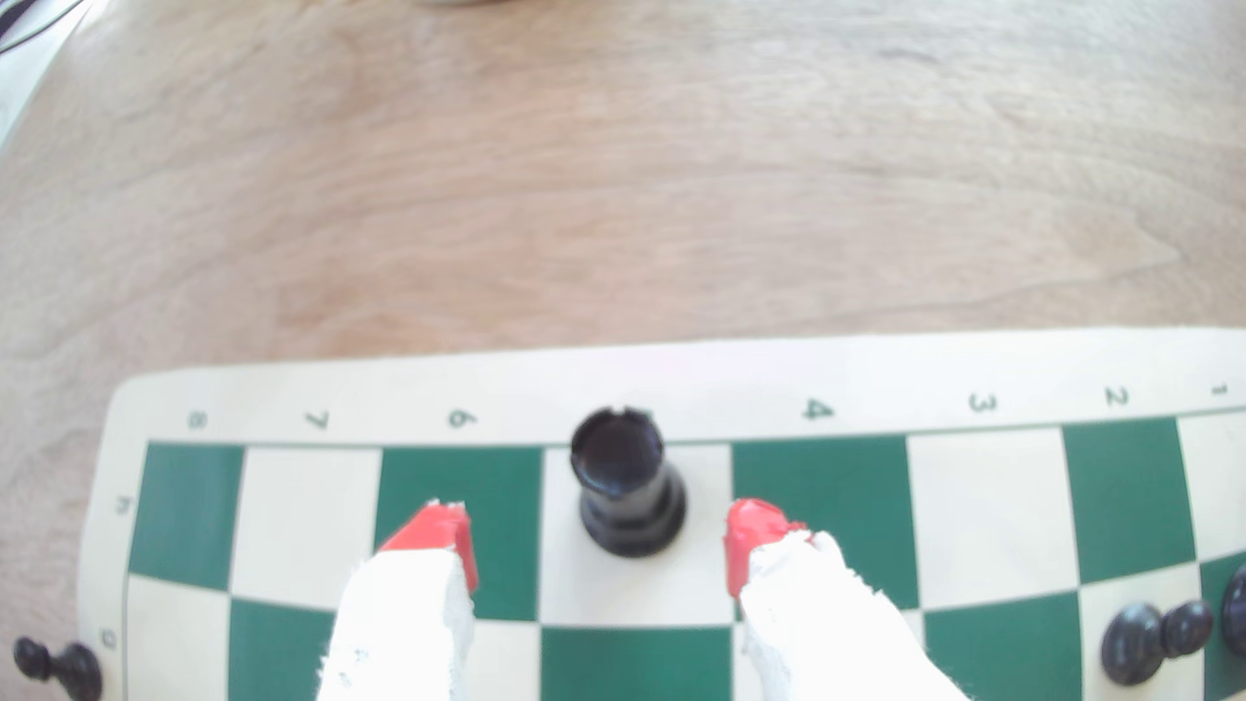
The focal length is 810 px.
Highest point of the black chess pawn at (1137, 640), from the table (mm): 30
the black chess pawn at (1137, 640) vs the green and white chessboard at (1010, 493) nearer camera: black chess pawn
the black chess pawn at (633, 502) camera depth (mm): 134
